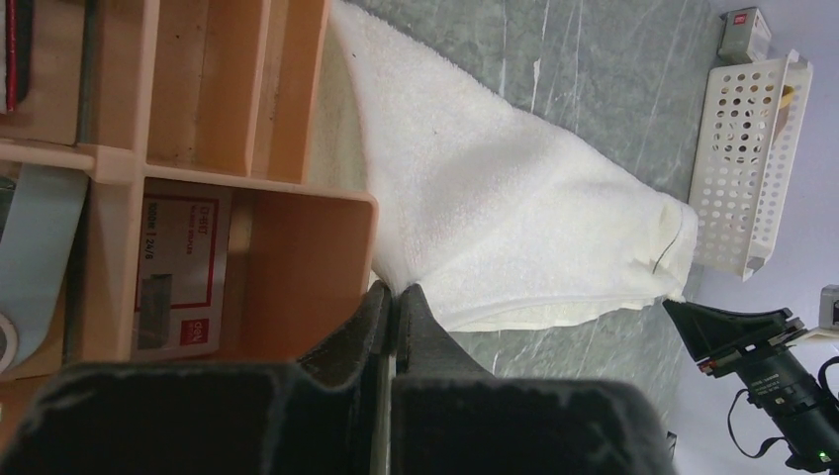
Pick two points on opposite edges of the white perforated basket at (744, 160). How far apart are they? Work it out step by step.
Physical span ≈ 26.9 cm
Opposite edges: (717, 268), (764, 62)
Span in pixels = √((764 - 717)² + (268 - 62)²) = 211 px
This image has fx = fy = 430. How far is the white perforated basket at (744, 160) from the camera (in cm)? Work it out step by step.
Distance = focal length · physical span / span in pixels = 430 · 26.9 / 211 = 54.8 cm
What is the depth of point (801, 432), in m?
0.43
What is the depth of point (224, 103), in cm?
13.9
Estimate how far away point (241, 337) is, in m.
0.19
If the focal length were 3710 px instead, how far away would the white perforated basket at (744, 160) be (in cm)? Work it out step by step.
Distance = focal length · physical span / span in pixels = 3710 · 26.9 / 211 = 473.0 cm
